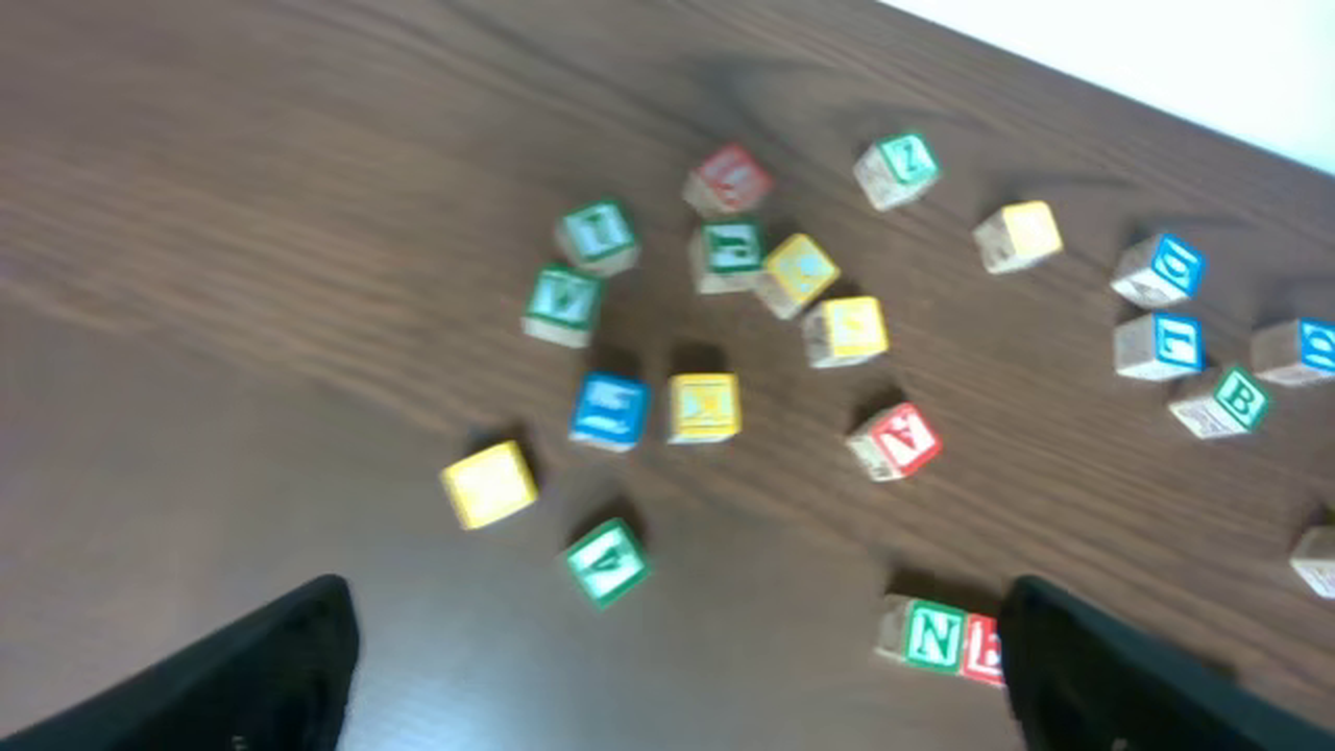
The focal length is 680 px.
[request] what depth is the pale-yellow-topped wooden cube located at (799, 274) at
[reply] 14.0 in
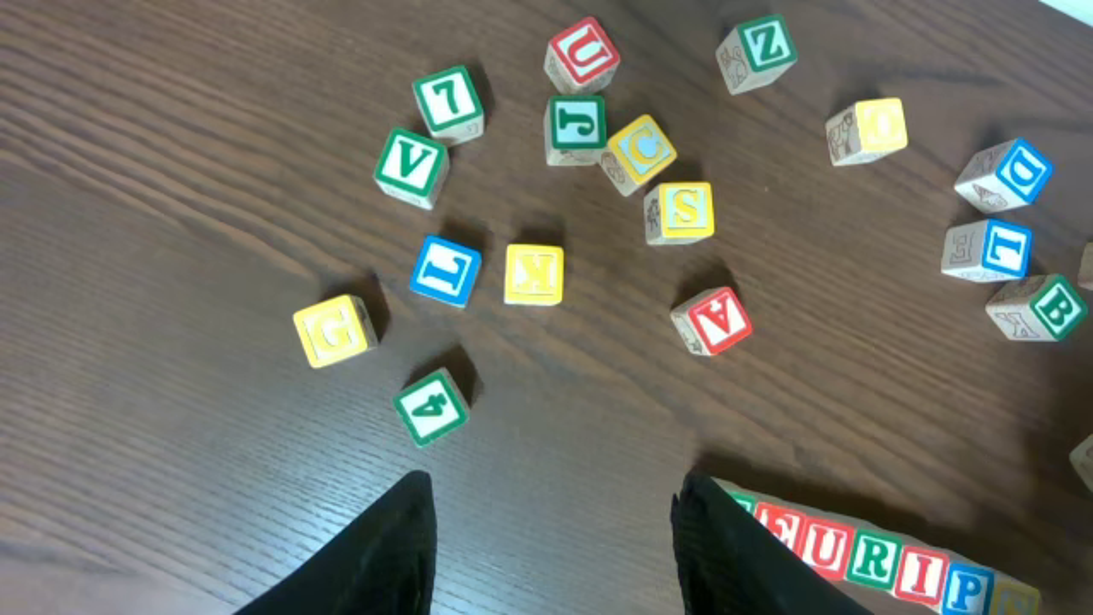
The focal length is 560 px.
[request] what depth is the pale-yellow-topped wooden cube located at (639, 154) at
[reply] 11.9 in
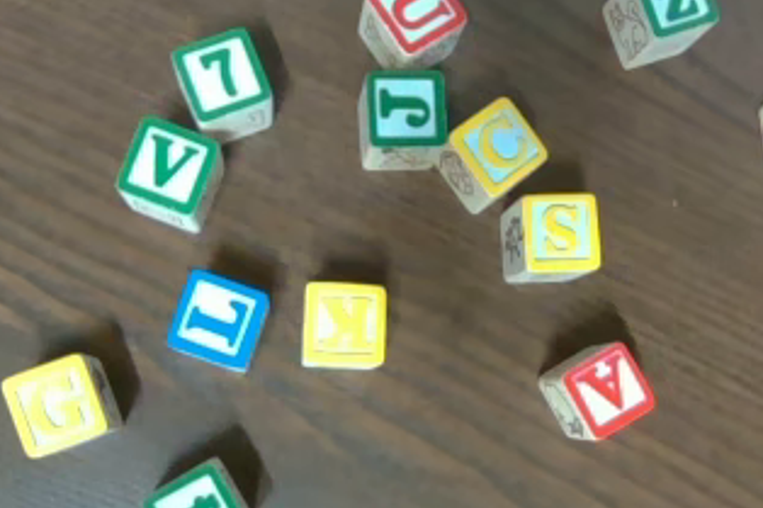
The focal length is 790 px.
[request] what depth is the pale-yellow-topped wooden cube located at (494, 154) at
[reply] 11.9 in
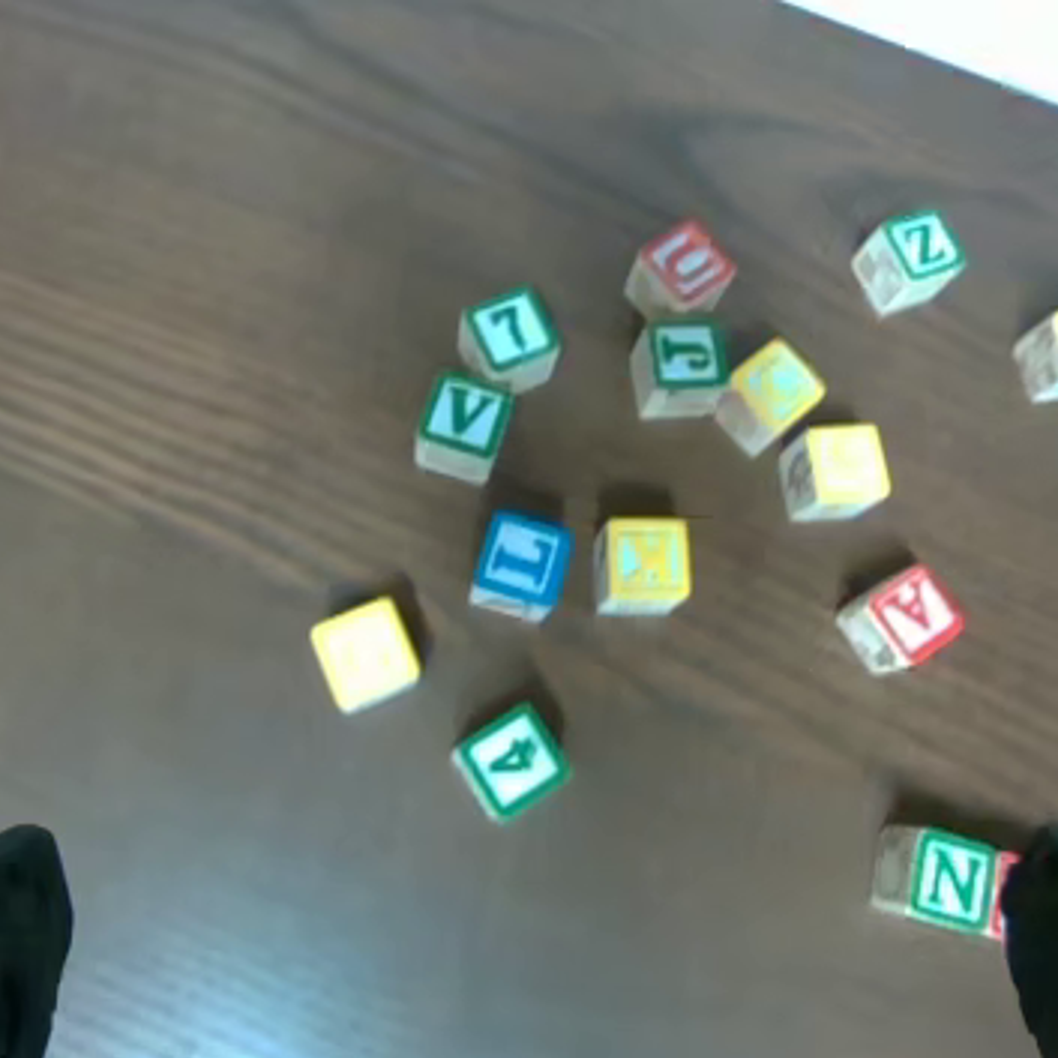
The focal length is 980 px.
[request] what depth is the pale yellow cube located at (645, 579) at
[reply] 14.1 in
